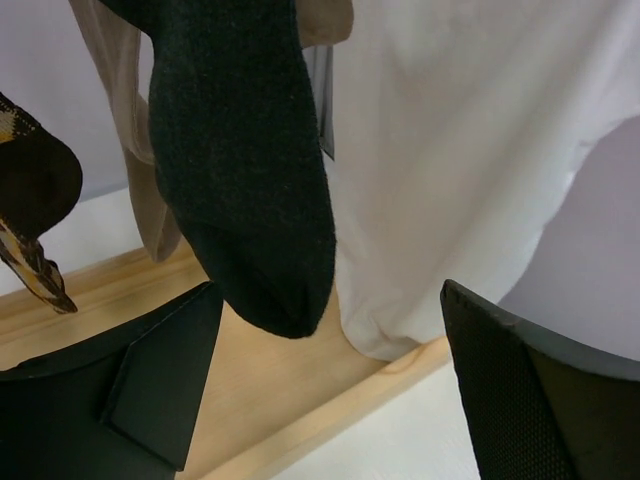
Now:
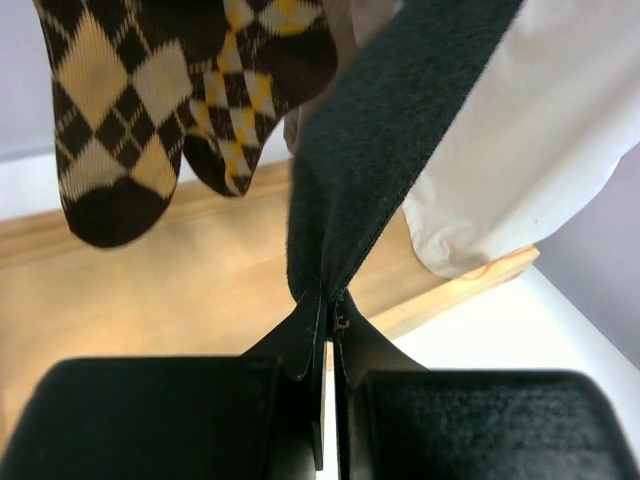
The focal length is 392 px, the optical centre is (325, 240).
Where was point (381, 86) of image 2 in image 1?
moved
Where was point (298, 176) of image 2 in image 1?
moved
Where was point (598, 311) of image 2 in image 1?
hidden
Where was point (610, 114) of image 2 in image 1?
[503, 176]
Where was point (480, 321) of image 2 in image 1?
[424, 415]
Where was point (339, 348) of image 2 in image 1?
on the gripper
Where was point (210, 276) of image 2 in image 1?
hidden
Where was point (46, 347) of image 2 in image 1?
out of view
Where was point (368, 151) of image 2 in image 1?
moved
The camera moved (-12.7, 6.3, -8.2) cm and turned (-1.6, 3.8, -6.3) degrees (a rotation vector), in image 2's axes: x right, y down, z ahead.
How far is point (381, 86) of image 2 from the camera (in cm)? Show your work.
Same point in image 1: it moved, so can't triangulate
Depth by eye ≈ 11.7 cm
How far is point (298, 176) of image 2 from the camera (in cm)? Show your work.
Same point in image 1: it moved, so can't triangulate
Depth by eye ≈ 13.7 cm
